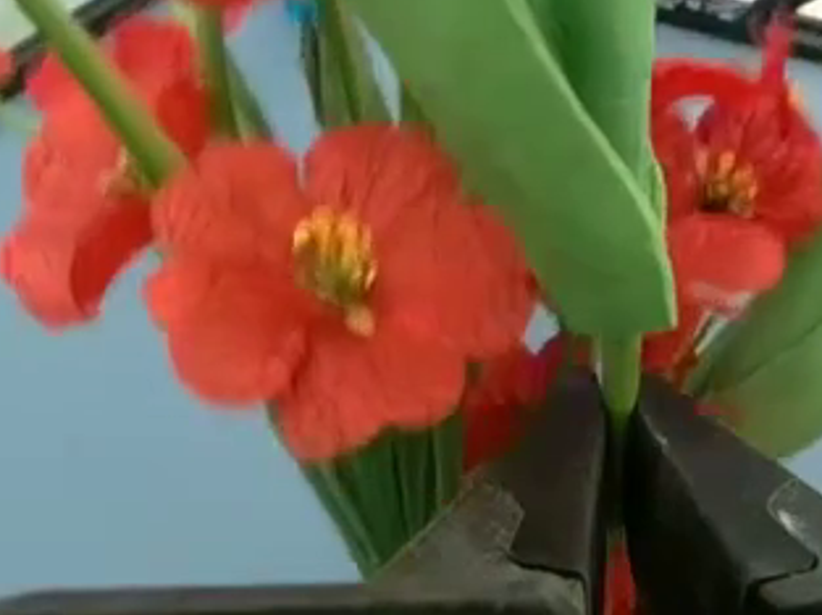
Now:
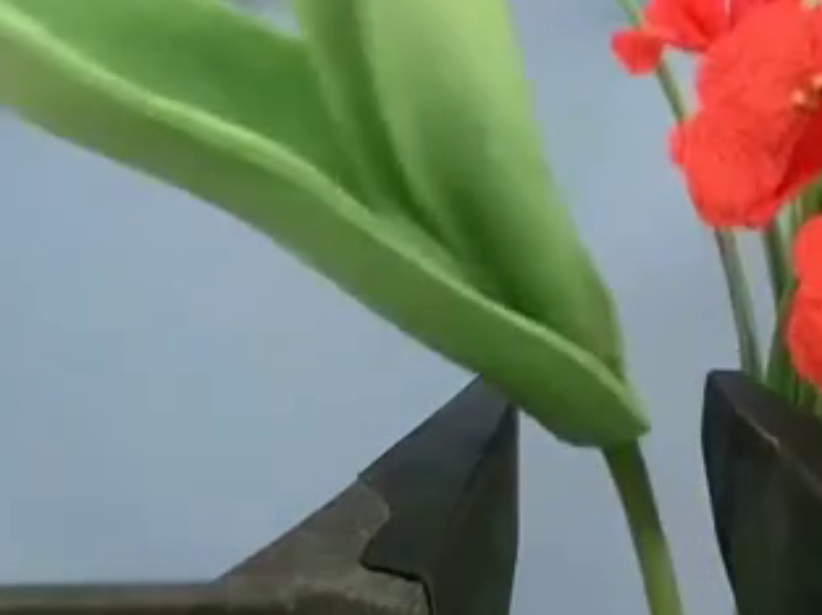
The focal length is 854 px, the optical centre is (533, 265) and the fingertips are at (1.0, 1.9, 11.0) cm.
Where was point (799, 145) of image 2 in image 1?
[109, 227]
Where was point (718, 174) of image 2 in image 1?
[49, 275]
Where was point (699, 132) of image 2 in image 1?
[27, 238]
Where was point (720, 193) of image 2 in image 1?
[56, 292]
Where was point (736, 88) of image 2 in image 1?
[59, 184]
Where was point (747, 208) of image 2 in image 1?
[82, 301]
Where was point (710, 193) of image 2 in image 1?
[46, 295]
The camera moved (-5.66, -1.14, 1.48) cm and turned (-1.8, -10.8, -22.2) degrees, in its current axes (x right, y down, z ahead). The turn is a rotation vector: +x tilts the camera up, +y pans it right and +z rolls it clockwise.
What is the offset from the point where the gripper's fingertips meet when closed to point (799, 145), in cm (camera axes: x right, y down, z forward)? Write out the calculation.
Same point in image 1: (109, 227)
Lens distortion: small
Without the rotation = (109, 227) rotated by (1.8, 10.8, 22.2) degrees = (336, 86)
Shift in x = 336 - 799 = -463 px
Pixels from centre = 336 - 533 = -197 px
Depth = (focal length × move right - pixels from centre × move ahead) / shift = (854 × (-5.66) - (-197) × 1.48) / (-463) = (-4833.64 - (-291.56)) / (-463) = -4542.08 / (-463) = 9.8 cm
Right of the camera = (x - centre x) × depth / focal length = (799 - 533) × 9.8 / 854 = 3.1 cm
Down from the camera = (y - centre y) × depth / focal length = (145 - 265) × 9.8 / 854 = -1.4 cm
Offset = (right, down, depth) - fingertips = (3.1, -1.4, 9.8) - (1.0, 1.9, 11.0) = (2.1, -3.3, -1.2) cm
Is that point where the fingertips would close? no
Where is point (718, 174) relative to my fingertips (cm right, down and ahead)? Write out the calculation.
Same point in image 1: (49, 275)
Lens distortion: small
Without the rotation = (49, 275) rotated by (1.8, 10.8, 22.2) degrees = (272, 109)
Shift in x = 272 - 718 = -446 px
Pixels from centre = 272 - 533 = -261 px
Depth = (focal length × move right - pixels from centre × move ahead) / shift = (854 × (-5.66) - (-261) × 1.48) / (-446) = (-4833.64 - (-386.28)) / (-446) = -4447.36 / (-446) = 10.0 cm
Right of the camera = (x - centre x) × depth / focal length = (718 - 533) × 10.0 / 854 = 2.2 cm
Down from the camera = (y - centre y) × depth / focal length = (174 - 265) × 10.0 / 854 = -1.1 cm
Offset = (right, down, depth) - fingertips = (2.2, -1.1, 10.0) - (1.0, 1.9, 11.0) = (1.2, -3.0, -1.0) cm
Is that point where the fingertips would close? no
